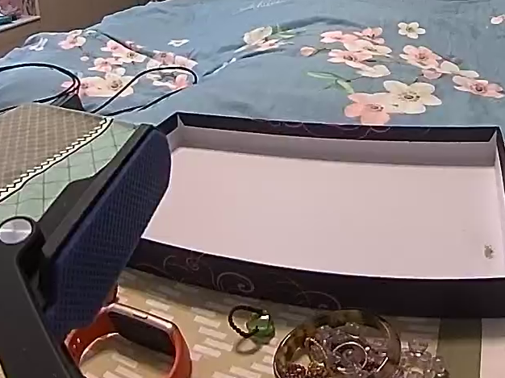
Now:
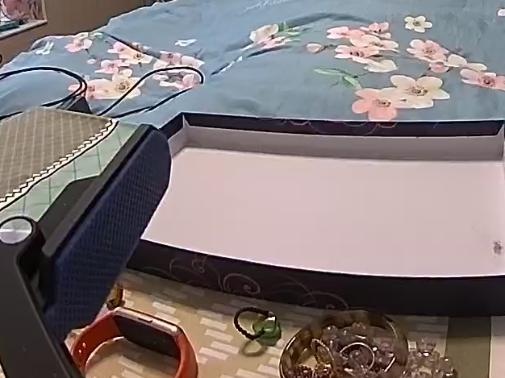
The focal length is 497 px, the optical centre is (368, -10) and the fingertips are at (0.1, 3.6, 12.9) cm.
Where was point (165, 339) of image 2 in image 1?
[160, 336]
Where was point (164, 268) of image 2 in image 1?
[157, 265]
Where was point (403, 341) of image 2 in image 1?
[396, 340]
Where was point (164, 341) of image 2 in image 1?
[158, 338]
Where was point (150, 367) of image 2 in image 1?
[144, 363]
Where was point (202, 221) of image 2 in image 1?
[195, 219]
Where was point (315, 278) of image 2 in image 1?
[308, 277]
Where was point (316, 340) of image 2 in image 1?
[310, 339]
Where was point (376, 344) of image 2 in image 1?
[369, 344]
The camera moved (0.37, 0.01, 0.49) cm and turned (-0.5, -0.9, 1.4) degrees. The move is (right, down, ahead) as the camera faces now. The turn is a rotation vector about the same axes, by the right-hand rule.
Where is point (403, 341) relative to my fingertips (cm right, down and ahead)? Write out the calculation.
Same point in image 1: (396, 340)
Lens distortion: too large to triangulate
Depth ≈ 19.7 cm
Right of the camera ≈ 1.7 cm
Down from the camera ≈ 17.0 cm
Offset = (right, down, depth) − fingertips = (1.7, 17.0, 19.7) − (0.1, 3.6, 12.9) = (1.6, 13.4, 6.8) cm
Between the fingers? no
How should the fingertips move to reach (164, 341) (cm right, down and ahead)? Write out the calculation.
Same point in image 1: (158, 338)
Lens distortion: too large to triangulate
Depth ≈ 18.8 cm
Right of the camera ≈ -10.3 cm
Down from the camera ≈ 17.7 cm
Offset = (right, down, depth) − fingertips = (-10.3, 17.7, 18.8) − (0.1, 3.6, 12.9) = (-10.4, 14.1, 5.9) cm
Between the fingers? no
